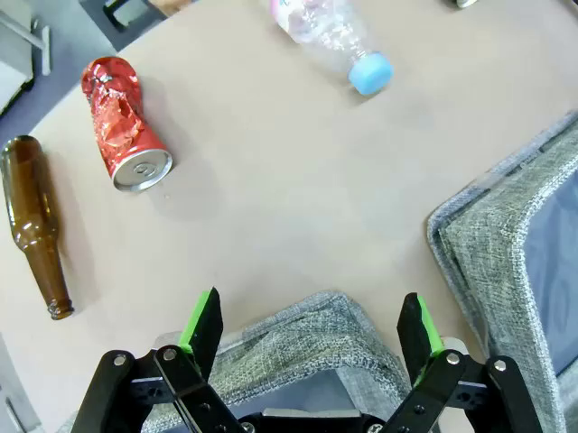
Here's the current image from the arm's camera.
Input: Report the depth value at the spot at (318, 359). A rough figure will do. Write numbers in words.
Output: fourteen centimetres
Input: Camera-to-spot at (319, 382) range? A rough figure will do. Write numbers in words.
Output: twenty-three centimetres
Input: I want to know how far the spot at (442, 127) is from the camera. A rough figure will do. Write numbers in words.
Output: twenty-four centimetres
Input: How far is the spot at (34, 267) from me, looking through this camera? A rough figure will do. Write numbers in words.
Output: twenty-four centimetres
Input: The spot at (49, 86) is how far from the camera? A rough figure will do. Write numbers in words.
Output: one hundred thirty-nine centimetres
